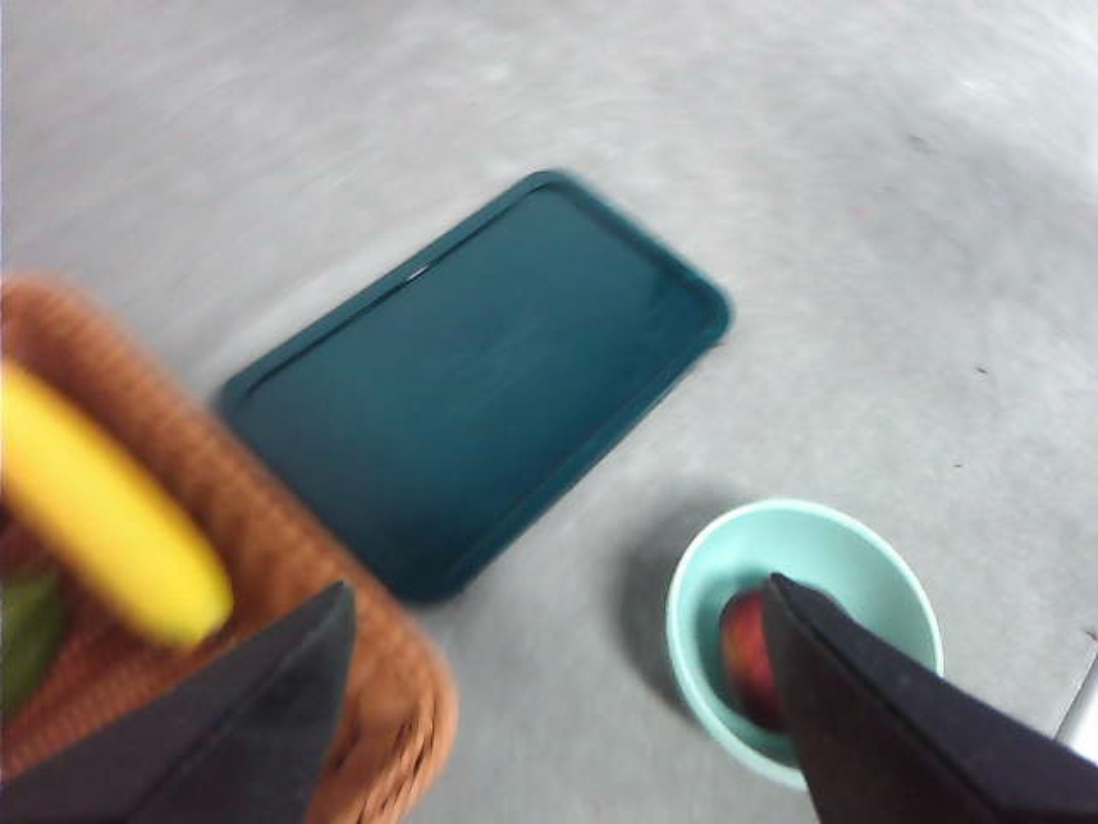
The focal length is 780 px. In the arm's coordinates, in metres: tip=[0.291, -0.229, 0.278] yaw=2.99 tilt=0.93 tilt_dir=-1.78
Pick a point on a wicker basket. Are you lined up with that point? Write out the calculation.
Wicker basket: at (395, 737)
Where the gripper would land if it went straight down: (516, 796)
Gap right in the picture ≈ -0.048 m
Gap up in the picture ≈ 0.014 m
Picture right, in the arm's axes = (cos(yaw), sin(yaw)) = (cos(2.99), sin(2.99)) = (-0.989, 0.151)
Picture up, in the arm's axes = (-sin(yaw), cos(yaw)) = (-0.151, -0.989)
Move = gap right · picture right + gap up · picture up = -0.048 · (-0.989, 0.151) + 0.014 · (-0.151, -0.989) = (0.045, -0.021) m
Goal = tip + move = (0.291, -0.229) + (0.045, -0.021) = (0.336, -0.250) m
Length of the move = √(0.045² + (-0.021)²) = 0.050 m
Lined up (within 0.02 m)? 0.050 ≥ 0.02, so no
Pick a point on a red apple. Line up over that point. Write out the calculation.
Red apple: at (745, 653)
Where the gripper would land if it went straight down: (516, 796)
Gap right in the picture ≈ 0.096 m
Gap up in the picture ≈ 0.052 m
Picture right, in the arm's axes = (cos(yaw), sin(yaw)) = (cos(2.99), sin(2.99)) = (-0.989, 0.151)
Picture up, in the arm's axes = (-sin(yaw), cos(yaw)) = (-0.151, -0.989)
Move = gap right · picture right + gap up · picture up = 0.096 · (-0.989, 0.151) + 0.052 · (-0.151, -0.989) = (-0.103, -0.037) m
Goal = tip + move = (0.291, -0.229) + (-0.103, -0.037) = (0.188, -0.266) m
Length of the move = √((-0.103)² + (-0.037)²) = 0.109 m
Lined up already (within 0.02 m)? 0.109 ≥ 0.02, so no
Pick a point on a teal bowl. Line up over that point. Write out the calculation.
Teal bowl: at (807, 541)
Where the gripper would land if it went straight down: (516, 796)
Gap right in the picture ≈ 0.135 m
Gap up in the picture ≈ 0.107 m
Picture right, in the arm's axes = (cos(yaw), sin(yaw)) = (cos(2.99), sin(2.99)) = (-0.989, 0.151)
Picture up, in the arm's axes = (-sin(yaw), cos(yaw)) = (-0.151, -0.989)
Move = gap right · picture right + gap up · picture up = 0.135 · (-0.989, 0.151) + 0.107 · (-0.151, -0.989) = (-0.150, -0.085) m
Goal = tip + move = (0.291, -0.229) + (-0.150, -0.085) = (0.141, -0.314) m
Length of the move = √((-0.150)² + (-0.085)²) = 0.172 m
Lined up already (within 0.02 m)? 0.172 ≥ 0.02, so no
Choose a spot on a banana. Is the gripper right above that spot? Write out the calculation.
Banana: at (78, 490)
Where the gripper would land if it went straight down: (516, 796)
Gap right in the picture ≈ -0.184 m
Gap up in the picture ≈ 0.104 m
Picture right, in the arm's axes = (cos(yaw), sin(yaw)) = (cos(2.99), sin(2.99)) = (-0.989, 0.151)
Picture up, in the arm's axes = (-sin(yaw), cos(yaw)) = (-0.151, -0.989)
Move = gap right · picture right + gap up · picture up = -0.184 · (-0.989, 0.151) + 0.104 · (-0.151, -0.989) = (0.166, -0.131) m
Goal = tip + move = (0.291, -0.229) + (0.166, -0.131) = (0.457, -0.360) m
Length of the move = √(0.166² + (-0.131)²) = 0.211 m
Lined up (within 0.02 m)? 0.211 ≥ 0.02, so no
